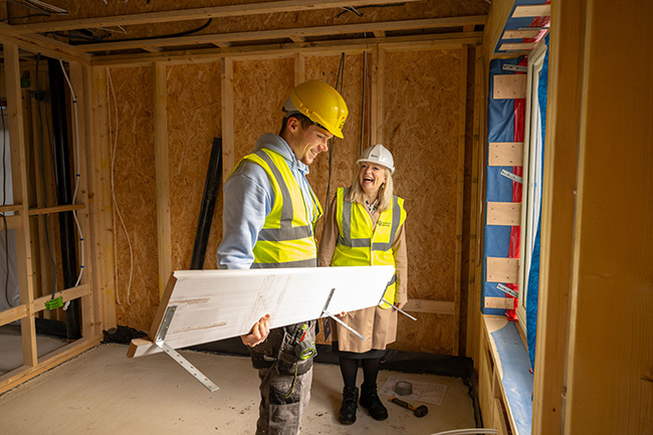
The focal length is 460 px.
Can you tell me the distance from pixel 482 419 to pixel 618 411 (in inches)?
76.5

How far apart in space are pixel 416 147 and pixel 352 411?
1.99 meters

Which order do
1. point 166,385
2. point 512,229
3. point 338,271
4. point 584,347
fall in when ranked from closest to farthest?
point 584,347 → point 338,271 → point 512,229 → point 166,385

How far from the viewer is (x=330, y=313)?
1854mm

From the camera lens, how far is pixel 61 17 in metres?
3.74

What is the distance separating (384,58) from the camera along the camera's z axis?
3.58 metres

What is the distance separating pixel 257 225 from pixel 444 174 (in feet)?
7.52

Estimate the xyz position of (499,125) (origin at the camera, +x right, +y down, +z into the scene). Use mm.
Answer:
(1057, -564, 2818)

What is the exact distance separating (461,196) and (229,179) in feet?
7.51

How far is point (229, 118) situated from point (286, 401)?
8.66 ft

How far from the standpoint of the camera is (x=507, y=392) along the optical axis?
1.93 metres

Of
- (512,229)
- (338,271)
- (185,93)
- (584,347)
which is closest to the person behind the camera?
(584,347)

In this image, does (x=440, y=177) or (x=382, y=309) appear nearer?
(x=382, y=309)

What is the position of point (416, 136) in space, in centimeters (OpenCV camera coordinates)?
(70, -64, 362)

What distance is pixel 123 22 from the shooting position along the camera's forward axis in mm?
3117

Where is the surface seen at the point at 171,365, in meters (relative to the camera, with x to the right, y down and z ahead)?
(-1.25, 1.19, 3.73)

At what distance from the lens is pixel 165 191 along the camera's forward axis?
4.10m

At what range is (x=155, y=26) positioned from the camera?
152 inches

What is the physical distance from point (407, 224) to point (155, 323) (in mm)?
2696

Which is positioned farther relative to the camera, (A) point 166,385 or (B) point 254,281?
(A) point 166,385

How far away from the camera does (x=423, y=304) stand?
3682 mm

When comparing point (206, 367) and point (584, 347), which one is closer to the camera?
point (584, 347)

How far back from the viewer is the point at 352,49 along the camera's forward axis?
362cm
